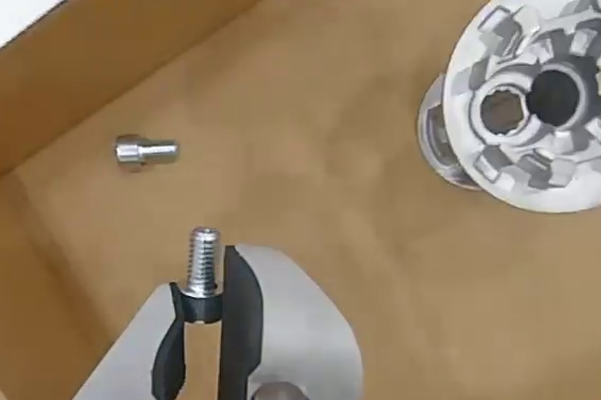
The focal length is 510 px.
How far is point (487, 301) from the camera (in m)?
0.185
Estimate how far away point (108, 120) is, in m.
0.193
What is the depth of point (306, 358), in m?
0.095
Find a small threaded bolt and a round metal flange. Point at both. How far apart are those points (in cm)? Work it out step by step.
Small threaded bolt: at (202, 267), depth ~ 12.4 cm
Round metal flange: at (528, 116), depth ~ 12.5 cm
Offset in the image plane ~ 9.1 cm
Depth offset = 12.5 - 12.4 = 0.1 cm
Total distance = sqrt(offset in the image plane**2 + depth offset**2) = sqrt(9.1**2 + 0.1**2) = 9.1 cm
